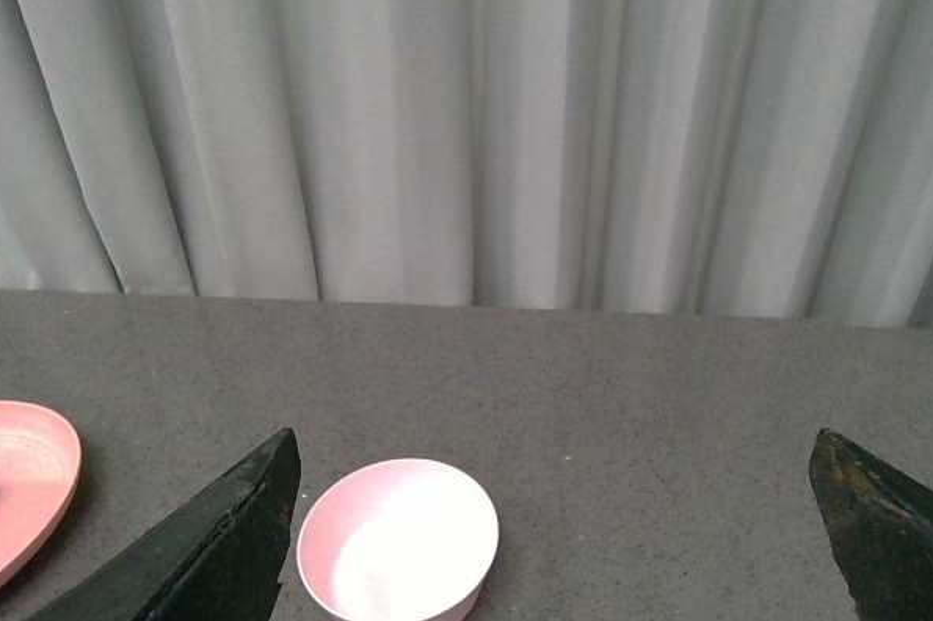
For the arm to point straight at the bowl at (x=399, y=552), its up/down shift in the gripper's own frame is twenty-nine centimetres down.
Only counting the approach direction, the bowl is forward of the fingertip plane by twenty centimetres.
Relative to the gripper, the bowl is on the left.
